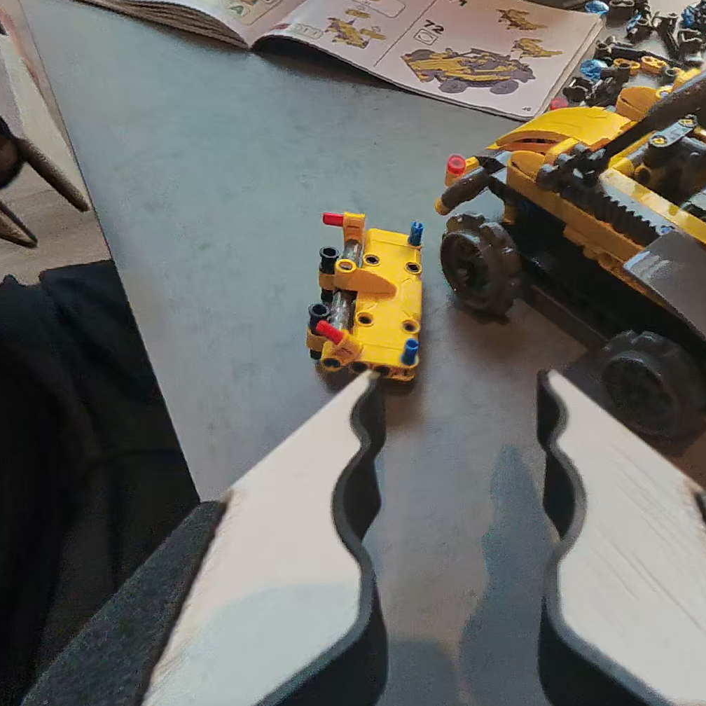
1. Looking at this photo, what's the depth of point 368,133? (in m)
0.320 metres
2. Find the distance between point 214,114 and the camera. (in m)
0.347 metres
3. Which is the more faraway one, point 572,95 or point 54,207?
point 54,207
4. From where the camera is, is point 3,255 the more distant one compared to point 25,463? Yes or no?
yes
